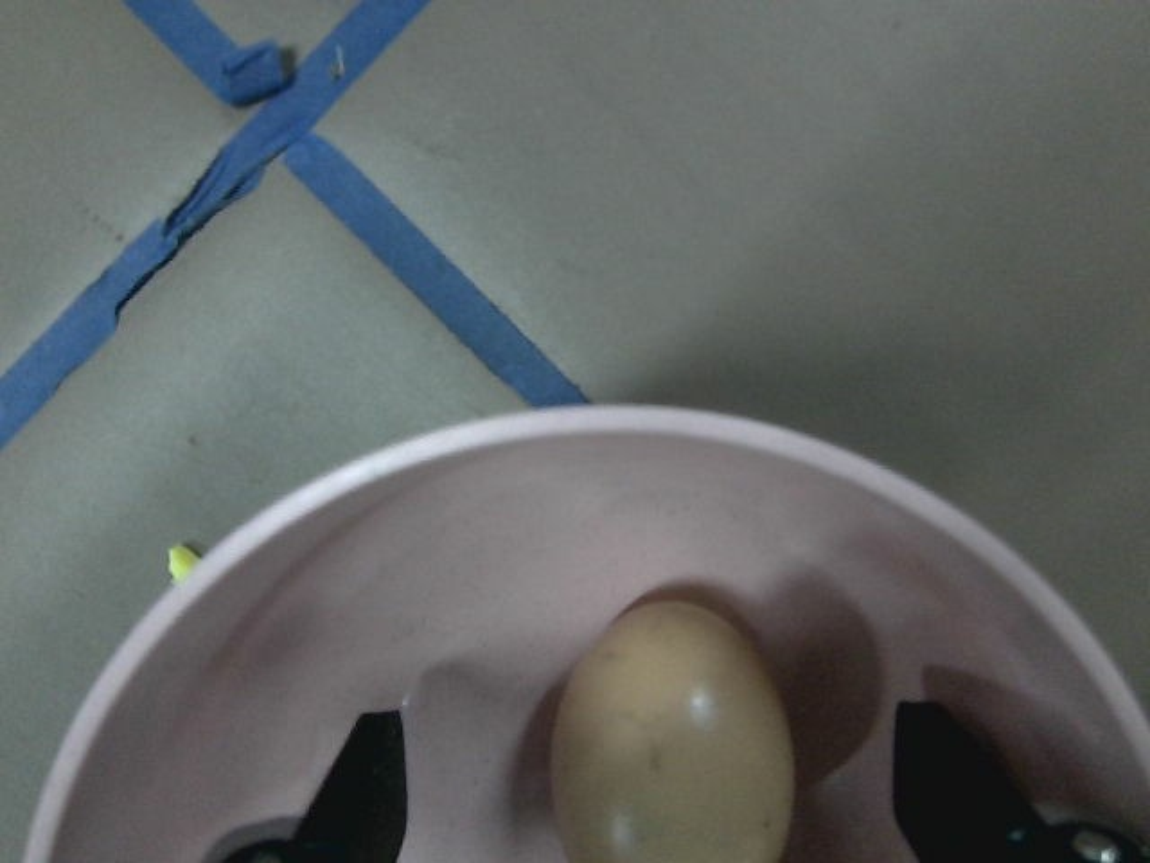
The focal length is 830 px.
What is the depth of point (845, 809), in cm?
15.8
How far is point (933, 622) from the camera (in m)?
0.133
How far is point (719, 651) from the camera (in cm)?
14.1
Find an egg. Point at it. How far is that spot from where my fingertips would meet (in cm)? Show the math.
Where the fingertips would meet: pixel (644, 733), depth ~ 16.0 cm
Egg: pixel (672, 759), depth ~ 13.4 cm
Ahead = object depth - fingertip depth = 13.4 - 16.0 = -2.6 cm
Right of the fingertips ~ 0.3 cm
Down from the fingertips ~ -0.5 cm
Distance = sqrt(ahead**2 + right**2 + down**2) = sqrt((-2.6)**2 + 0.3**2 + (-0.5)**2) = 2.7 cm
